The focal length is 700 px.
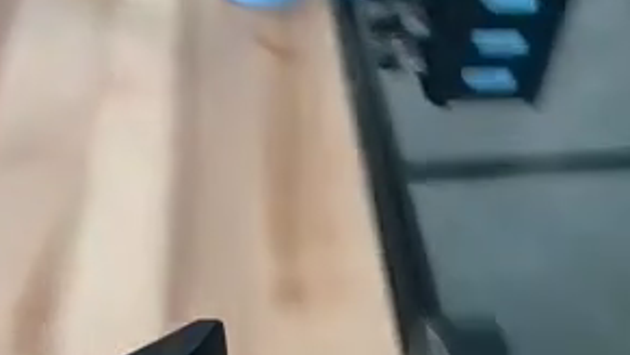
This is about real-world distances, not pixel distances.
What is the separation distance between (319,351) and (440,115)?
150.3 cm

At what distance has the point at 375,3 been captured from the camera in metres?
0.631

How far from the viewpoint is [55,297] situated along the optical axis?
0.311m

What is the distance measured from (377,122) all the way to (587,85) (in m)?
1.657

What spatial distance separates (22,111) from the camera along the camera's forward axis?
39.3 centimetres

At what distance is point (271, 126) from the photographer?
0.390m

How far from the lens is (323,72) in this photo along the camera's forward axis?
0.424 m

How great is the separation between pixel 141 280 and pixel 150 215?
0.038m

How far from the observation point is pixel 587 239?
1.473 metres

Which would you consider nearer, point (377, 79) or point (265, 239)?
point (265, 239)

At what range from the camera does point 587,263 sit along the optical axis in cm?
142.7

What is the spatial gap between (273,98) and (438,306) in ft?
0.530

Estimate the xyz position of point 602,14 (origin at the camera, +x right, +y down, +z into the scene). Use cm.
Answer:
(90.9, -51.9, 213.8)

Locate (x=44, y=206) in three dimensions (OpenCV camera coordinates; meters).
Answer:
(-0.122, 0.015, 0.346)

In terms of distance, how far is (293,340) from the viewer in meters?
0.295

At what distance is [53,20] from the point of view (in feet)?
1.481

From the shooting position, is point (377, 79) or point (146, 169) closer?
point (146, 169)

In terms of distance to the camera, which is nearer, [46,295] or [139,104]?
[46,295]

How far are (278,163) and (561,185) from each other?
53.69 inches

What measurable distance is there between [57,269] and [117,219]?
3.5 cm

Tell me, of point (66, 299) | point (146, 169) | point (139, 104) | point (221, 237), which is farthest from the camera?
point (139, 104)

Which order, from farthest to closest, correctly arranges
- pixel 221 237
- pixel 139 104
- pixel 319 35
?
pixel 319 35 > pixel 139 104 > pixel 221 237

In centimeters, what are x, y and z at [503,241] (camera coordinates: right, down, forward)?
(40.6, 13.7, 146.2)
